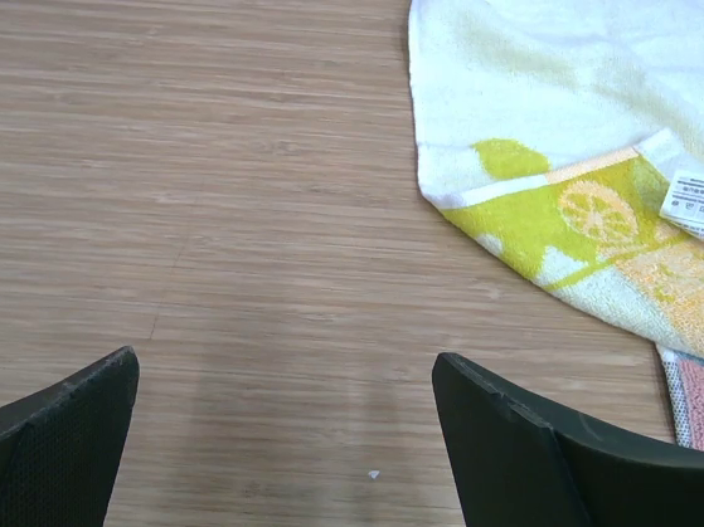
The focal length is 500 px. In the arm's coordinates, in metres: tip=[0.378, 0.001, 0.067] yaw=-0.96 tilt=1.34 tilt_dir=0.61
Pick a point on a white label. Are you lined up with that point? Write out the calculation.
White label: pixel (683, 206)
Going straight down, the gripper lands at: (290, 409)
Gap right in the picture ≈ 0.174 m
Gap up in the picture ≈ 0.085 m
Picture right, in the arm's axes = (cos(yaw), sin(yaw)) = (cos(-0.96), sin(-0.96)) = (0.574, -0.819)
Picture up, in the arm's axes = (-sin(yaw), cos(yaw)) = (0.819, 0.574)
Move = gap right × picture right + gap up × picture up = 0.174 × (0.574, -0.819) + 0.085 × (0.819, 0.574) = (0.169, -0.094) m
New position = tip + move = (0.378, 0.001) + (0.169, -0.094) = (0.547, -0.093) m
Distance to move = √(0.169² + (-0.094)²) = 0.193 m
Lined up (within 0.02 m)? 0.193 ≥ 0.02, so no
